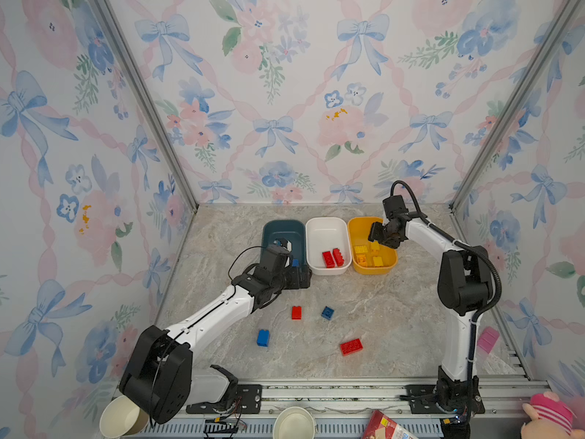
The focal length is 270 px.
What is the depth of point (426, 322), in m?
0.900
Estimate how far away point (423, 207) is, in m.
1.239
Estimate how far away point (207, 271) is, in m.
1.018
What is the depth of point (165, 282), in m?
1.040
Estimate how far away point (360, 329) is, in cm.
88.5
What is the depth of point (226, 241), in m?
1.106
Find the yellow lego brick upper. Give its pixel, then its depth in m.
(361, 251), 1.054 m
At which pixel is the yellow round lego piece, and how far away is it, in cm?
(361, 258), 100.6 cm
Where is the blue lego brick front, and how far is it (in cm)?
(263, 336), 85.3 cm
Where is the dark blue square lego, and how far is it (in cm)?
(327, 312), 89.9 cm
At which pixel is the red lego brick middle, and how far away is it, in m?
(340, 260), 1.024 m
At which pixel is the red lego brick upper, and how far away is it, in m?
(329, 263), 1.023 m
